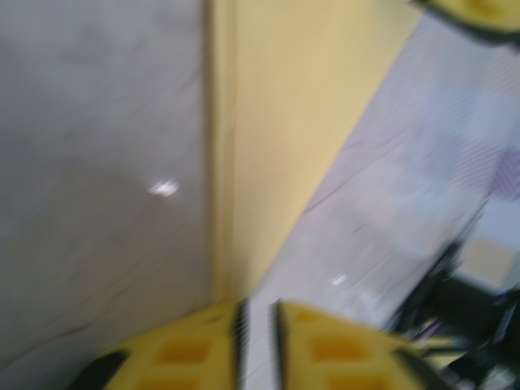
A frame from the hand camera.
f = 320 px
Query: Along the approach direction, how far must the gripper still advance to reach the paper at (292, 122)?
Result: 1.6 cm
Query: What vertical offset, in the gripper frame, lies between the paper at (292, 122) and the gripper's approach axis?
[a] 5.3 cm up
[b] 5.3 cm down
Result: a
